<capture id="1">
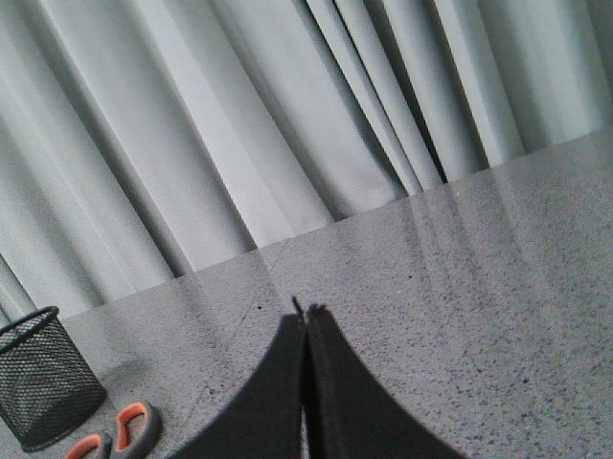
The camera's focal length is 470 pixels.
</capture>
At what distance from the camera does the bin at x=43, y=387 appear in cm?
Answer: 42 cm
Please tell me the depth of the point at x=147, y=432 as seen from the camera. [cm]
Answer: 35 cm
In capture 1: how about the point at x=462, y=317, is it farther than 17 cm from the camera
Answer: Yes
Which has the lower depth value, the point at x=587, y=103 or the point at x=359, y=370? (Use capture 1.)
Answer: The point at x=359, y=370
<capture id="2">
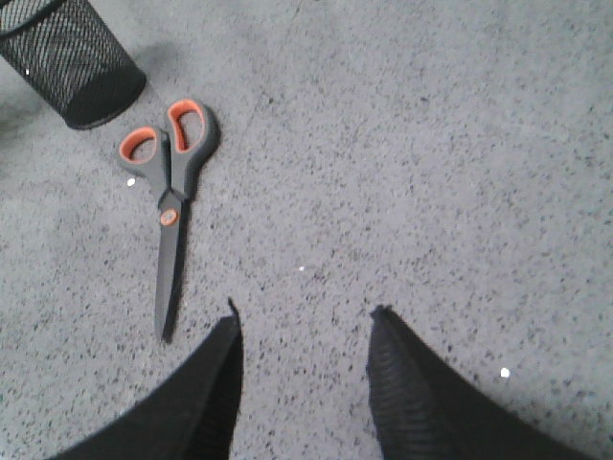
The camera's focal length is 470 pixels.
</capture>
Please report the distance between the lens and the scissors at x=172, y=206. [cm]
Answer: 30 cm
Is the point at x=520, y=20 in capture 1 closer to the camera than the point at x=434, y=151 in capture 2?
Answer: No
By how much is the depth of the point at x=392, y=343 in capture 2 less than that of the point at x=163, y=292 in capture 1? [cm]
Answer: 64 cm
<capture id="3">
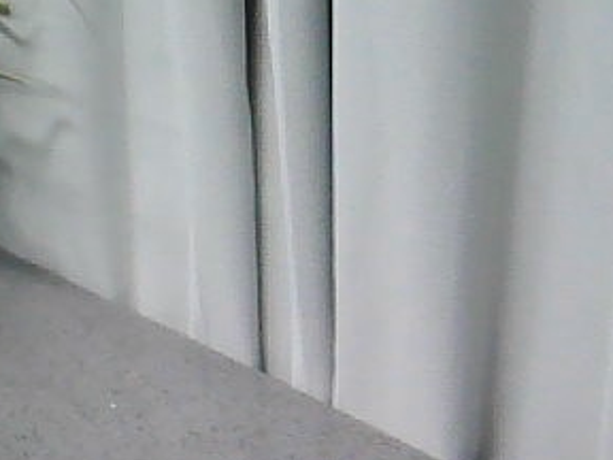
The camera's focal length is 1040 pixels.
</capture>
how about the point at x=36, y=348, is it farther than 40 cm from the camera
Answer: Yes
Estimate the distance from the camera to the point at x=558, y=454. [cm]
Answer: 56 cm
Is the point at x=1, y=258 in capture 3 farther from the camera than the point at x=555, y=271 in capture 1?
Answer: Yes
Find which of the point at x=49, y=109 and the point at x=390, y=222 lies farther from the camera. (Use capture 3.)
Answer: The point at x=49, y=109
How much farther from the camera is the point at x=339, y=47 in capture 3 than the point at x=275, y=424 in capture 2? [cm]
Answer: 39 cm
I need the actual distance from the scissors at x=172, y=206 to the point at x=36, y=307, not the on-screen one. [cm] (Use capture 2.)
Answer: 11 cm
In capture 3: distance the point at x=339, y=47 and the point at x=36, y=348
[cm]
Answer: 34 cm
